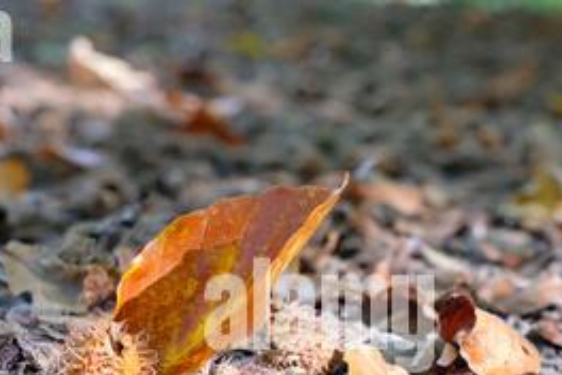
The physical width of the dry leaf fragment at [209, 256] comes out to 25 mm.
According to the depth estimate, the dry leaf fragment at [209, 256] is 321 mm from the camera.
